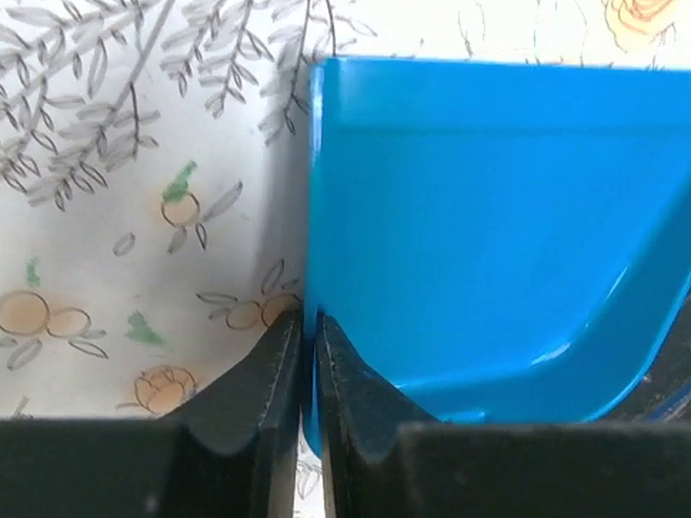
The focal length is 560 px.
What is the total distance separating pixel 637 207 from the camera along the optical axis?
0.542 feet

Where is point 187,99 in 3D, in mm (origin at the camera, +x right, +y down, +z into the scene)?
(-30, -30, 104)

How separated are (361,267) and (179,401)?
2.51 inches

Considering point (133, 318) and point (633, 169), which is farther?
point (633, 169)

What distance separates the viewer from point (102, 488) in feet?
0.103

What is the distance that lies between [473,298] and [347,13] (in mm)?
91

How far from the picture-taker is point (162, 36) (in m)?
0.095

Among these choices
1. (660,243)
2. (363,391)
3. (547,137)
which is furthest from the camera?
(660,243)

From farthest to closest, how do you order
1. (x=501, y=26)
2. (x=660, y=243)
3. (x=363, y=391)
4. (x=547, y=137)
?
(x=660, y=243)
(x=547, y=137)
(x=501, y=26)
(x=363, y=391)

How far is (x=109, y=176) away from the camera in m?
0.107

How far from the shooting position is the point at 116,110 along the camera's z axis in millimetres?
100

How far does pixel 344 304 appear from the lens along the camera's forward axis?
0.150m

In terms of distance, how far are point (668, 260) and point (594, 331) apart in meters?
0.033

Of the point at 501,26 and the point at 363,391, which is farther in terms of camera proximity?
the point at 501,26

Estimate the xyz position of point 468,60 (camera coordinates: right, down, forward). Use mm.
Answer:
(26, -42, 120)

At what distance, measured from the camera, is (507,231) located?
0.154m

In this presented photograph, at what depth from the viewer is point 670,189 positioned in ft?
0.541

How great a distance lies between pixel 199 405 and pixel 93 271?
0.052 metres

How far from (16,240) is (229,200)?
0.044 metres

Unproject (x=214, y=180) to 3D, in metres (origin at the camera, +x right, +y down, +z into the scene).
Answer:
(-0.027, -0.016, 0.116)

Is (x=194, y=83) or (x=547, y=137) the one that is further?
(x=547, y=137)

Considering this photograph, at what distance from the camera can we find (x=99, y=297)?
12.4cm

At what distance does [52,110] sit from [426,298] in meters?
0.105
